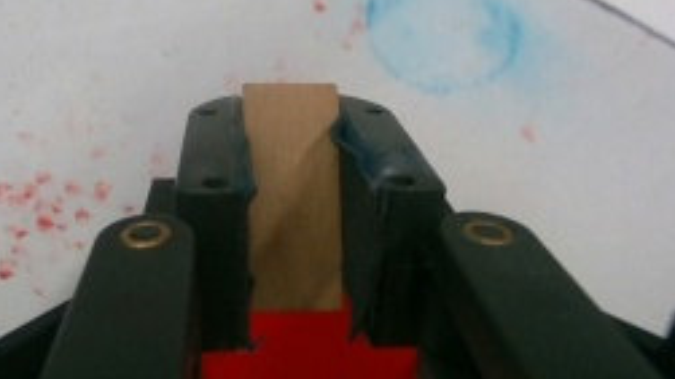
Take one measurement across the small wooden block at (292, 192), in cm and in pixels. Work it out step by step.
True size: about 3.9 cm
Edges: (289, 83), (296, 309)
Size in pixels = sqrt((296 - 289)^2 + (309 - 83)^2) = 226 px
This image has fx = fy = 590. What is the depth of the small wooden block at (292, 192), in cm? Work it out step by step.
Distance from the camera = focal length * true size / size in pixels = 590 * 3.9 / 226 = 10.2 cm
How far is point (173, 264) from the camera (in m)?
0.072
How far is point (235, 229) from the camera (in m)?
0.081
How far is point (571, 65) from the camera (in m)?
0.170
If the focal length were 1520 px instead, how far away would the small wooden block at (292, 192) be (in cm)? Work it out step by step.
Distance from the camera = focal length * true size / size in pixels = 1520 * 3.9 / 226 = 26.2 cm
